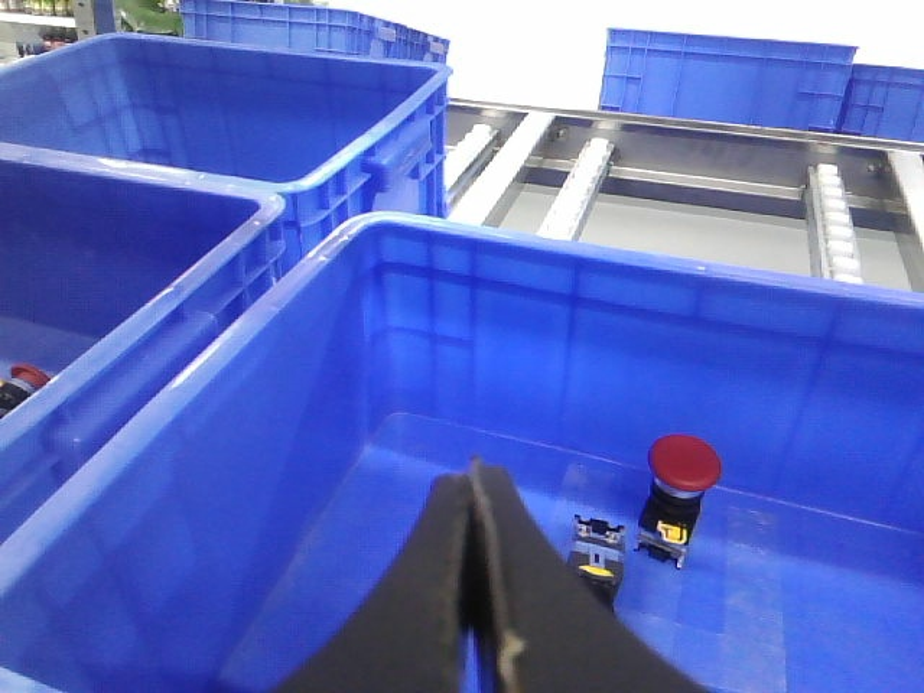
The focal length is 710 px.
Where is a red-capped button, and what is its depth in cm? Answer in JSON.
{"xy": [685, 461], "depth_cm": 37.6}
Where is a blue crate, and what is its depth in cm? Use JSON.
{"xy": [679, 75], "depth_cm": 109.2}
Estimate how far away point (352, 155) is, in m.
0.496
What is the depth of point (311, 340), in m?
0.380
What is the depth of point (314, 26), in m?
1.231
